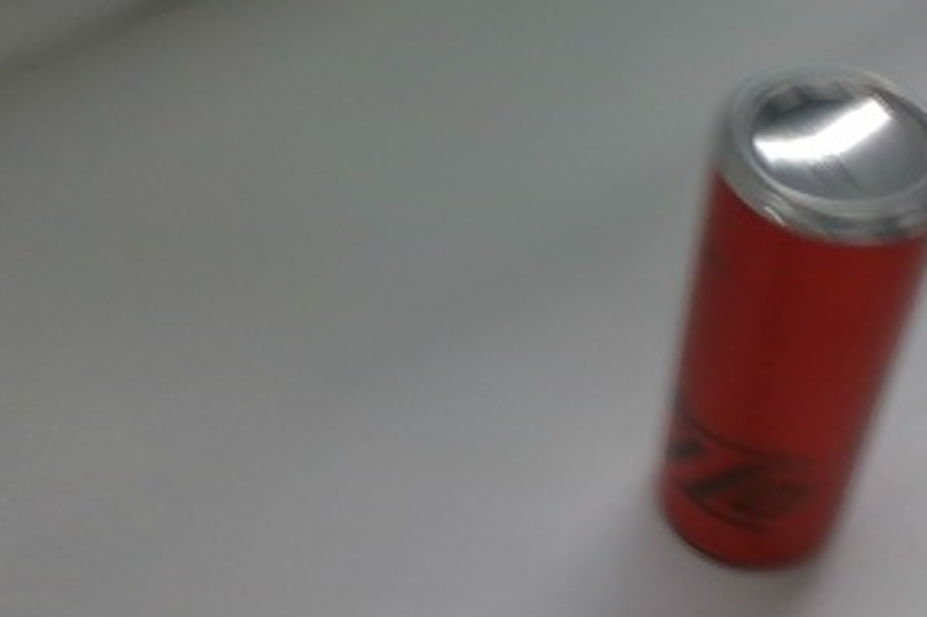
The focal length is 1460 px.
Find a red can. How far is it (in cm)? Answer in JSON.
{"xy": [831, 185], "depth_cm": 29.2}
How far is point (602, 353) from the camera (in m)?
0.44
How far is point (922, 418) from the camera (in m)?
0.42
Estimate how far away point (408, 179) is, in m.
0.49
